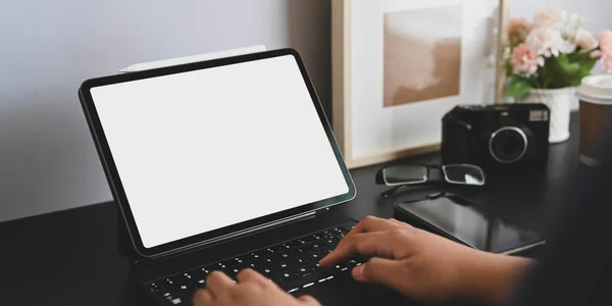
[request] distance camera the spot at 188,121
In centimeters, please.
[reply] Approx. 124 centimeters
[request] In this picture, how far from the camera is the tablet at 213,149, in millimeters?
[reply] Approx. 1249 millimeters
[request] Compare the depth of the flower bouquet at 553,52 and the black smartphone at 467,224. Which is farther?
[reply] The flower bouquet
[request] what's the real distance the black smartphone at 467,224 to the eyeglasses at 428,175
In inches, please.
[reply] Approx. 6 inches
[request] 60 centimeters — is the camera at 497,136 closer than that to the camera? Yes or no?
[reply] No
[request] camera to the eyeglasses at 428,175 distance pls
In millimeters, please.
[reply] Approx. 1399 millimeters
